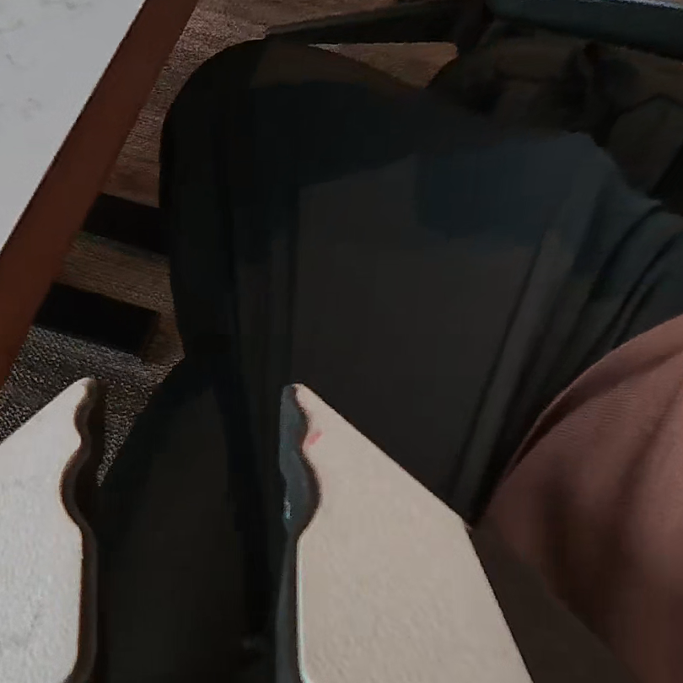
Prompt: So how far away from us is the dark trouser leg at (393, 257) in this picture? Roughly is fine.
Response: Estimated at 11 in.

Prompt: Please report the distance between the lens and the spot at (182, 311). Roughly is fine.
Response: It's about 11 in away.

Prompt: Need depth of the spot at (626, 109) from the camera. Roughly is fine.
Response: Maybe 27 in.

